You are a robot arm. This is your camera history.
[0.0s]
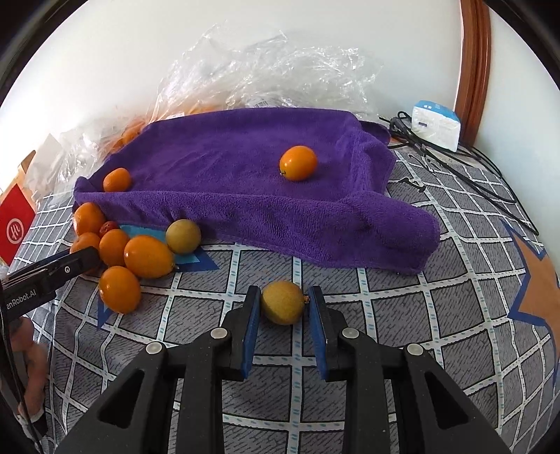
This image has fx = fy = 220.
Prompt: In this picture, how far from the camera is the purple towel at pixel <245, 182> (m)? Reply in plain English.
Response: The depth is 0.199 meters.

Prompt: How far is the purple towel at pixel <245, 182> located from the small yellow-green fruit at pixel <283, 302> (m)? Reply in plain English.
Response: Around 0.133 meters, point to point.

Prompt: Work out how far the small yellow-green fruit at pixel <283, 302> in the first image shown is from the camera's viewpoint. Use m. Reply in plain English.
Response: Somewhere near 0.104 meters.

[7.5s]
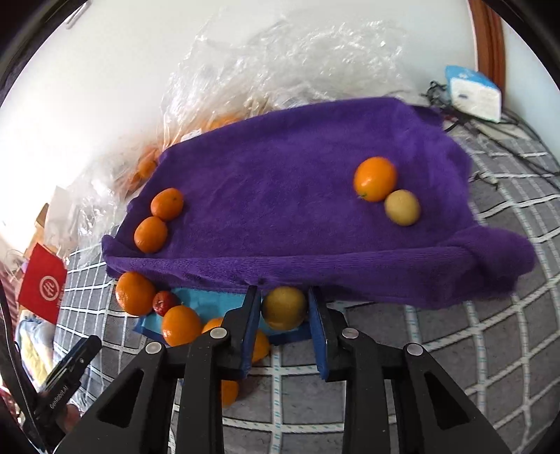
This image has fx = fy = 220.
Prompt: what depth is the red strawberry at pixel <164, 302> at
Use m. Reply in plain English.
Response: About 0.148 meters from the camera.

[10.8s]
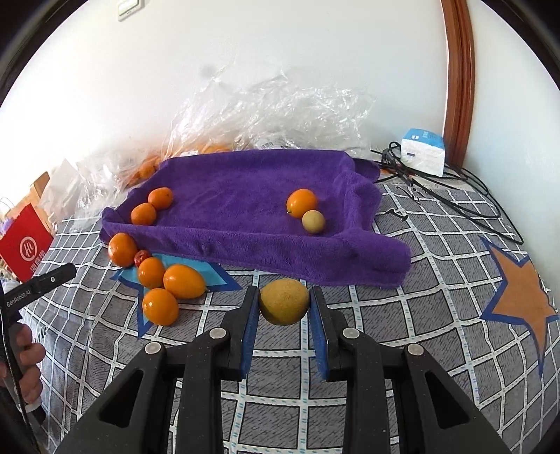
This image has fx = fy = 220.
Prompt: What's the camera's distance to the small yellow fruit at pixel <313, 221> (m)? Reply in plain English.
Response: Roughly 0.216 meters.

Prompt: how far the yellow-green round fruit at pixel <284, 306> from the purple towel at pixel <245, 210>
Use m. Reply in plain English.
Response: About 0.187 meters, straight-line.

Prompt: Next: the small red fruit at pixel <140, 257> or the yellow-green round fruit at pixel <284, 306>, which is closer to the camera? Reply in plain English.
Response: the yellow-green round fruit

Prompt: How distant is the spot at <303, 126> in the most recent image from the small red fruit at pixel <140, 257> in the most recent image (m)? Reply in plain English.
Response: 0.359 meters

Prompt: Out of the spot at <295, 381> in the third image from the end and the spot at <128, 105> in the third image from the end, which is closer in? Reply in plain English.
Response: The spot at <295, 381> in the third image from the end.

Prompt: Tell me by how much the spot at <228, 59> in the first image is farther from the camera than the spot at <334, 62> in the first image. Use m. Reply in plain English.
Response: The spot at <228, 59> in the first image is farther by 0.041 meters.

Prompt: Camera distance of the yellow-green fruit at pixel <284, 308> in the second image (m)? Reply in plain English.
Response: 0.103 meters from the camera.

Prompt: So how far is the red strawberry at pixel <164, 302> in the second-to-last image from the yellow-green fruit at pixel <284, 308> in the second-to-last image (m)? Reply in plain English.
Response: Looks like 0.107 meters.

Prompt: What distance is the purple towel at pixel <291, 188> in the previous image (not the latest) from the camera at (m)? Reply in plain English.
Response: The camera is 0.192 meters from the purple towel at pixel <291, 188> in the previous image (not the latest).

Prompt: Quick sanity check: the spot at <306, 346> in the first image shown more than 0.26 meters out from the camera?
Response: Nope

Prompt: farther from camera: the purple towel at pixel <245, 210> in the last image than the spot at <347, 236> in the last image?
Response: Yep

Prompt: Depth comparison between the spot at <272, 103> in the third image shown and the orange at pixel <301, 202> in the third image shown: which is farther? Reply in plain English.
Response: The spot at <272, 103> in the third image shown.

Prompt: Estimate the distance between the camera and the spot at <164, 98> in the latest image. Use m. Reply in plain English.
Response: Somewhere near 0.388 meters.

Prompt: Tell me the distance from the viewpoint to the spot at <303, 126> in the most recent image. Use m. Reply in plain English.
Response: Approximately 0.381 meters.

